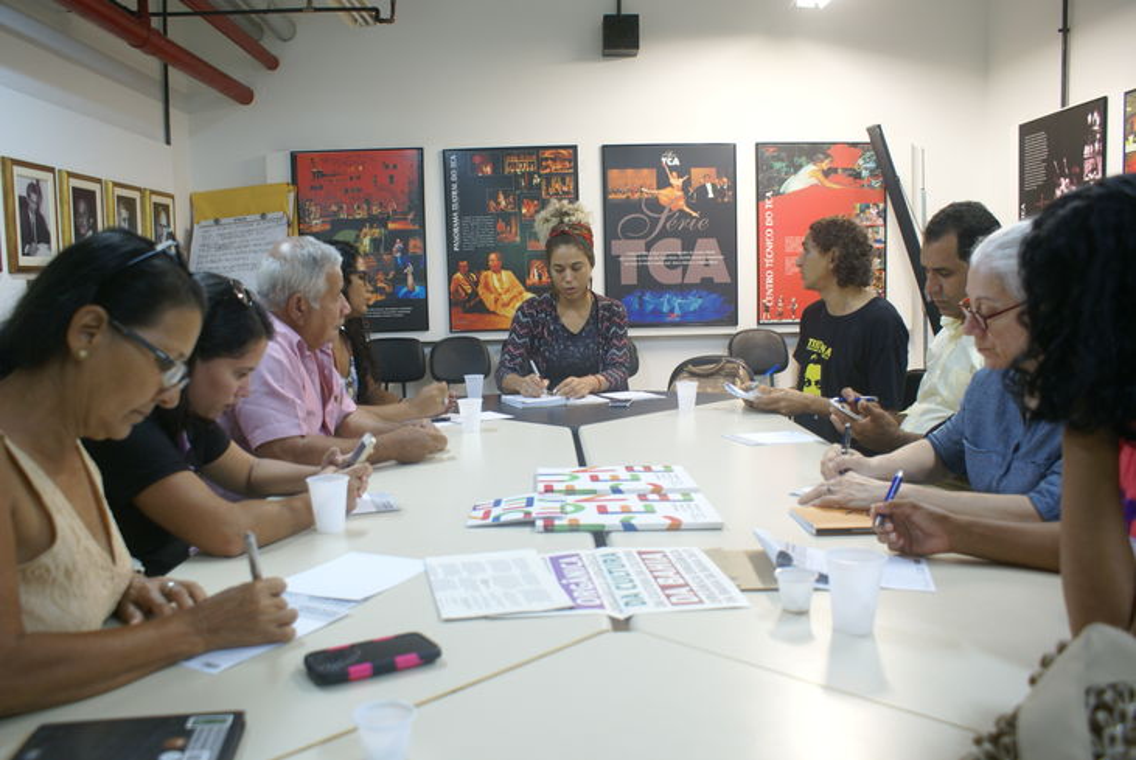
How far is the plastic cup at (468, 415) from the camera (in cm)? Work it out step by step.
Opposite edges: (469, 397), (469, 432)
Physical span ≈ 9.7 cm
Apparent span = 432 - 397 = 35 px
Focal length ≈ 850 px
Depth = focal length × physical span / apparent span = 850 × 9.7 / 35 = 235.6 cm
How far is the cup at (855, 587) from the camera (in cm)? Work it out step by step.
Opposite edges: (857, 549), (848, 635)
Physical span ≈ 9.8 cm
Apparent span = √((857 - 848)² + (635 - 549)²) = 86 px
Depth = focal length × physical span / apparent span = 850 × 9.8 / 86 = 96.9 cm
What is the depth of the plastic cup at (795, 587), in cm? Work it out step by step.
Opposite edges: (795, 566), (795, 614)
Physical span ≈ 5.8 cm
Apparent span = 614 - 566 = 48 px
Depth = focal length × physical span / apparent span = 850 × 5.8 / 48 = 102.7 cm
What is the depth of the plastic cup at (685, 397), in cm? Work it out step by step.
Opposite edges: (686, 379), (686, 412)
Physical span ≈ 9.9 cm
Apparent span = 412 - 379 = 33 px
Depth = focal length × physical span / apparent span = 850 × 9.9 / 33 = 255.0 cm
